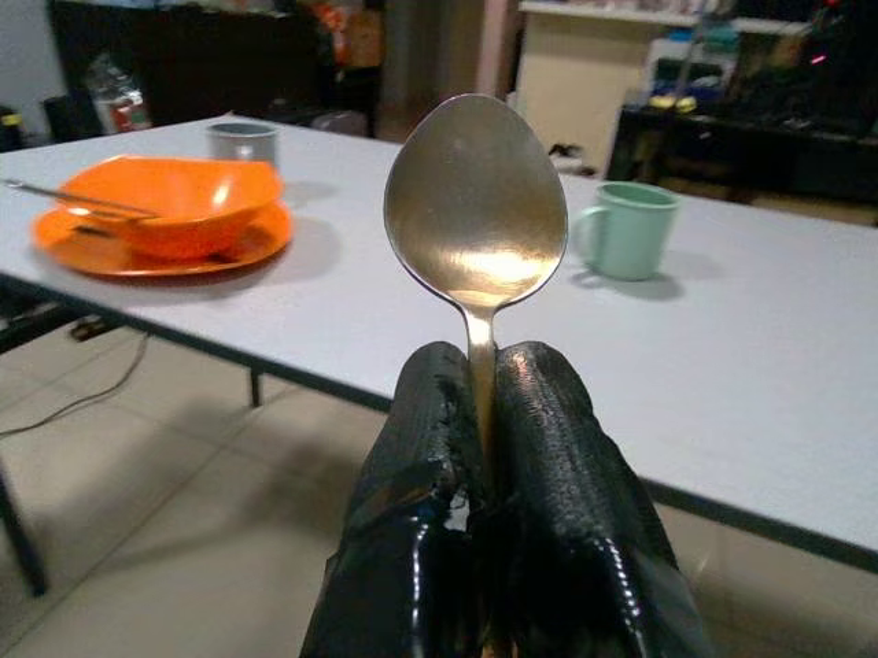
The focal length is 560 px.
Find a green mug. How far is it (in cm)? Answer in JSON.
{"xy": [620, 236], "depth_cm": 50.3}
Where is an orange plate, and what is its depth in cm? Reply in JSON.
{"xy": [80, 250], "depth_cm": 46.9}
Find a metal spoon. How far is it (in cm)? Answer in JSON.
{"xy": [473, 195], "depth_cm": 12.5}
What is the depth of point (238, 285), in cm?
45.4
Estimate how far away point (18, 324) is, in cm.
77.5
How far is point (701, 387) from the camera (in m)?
0.381
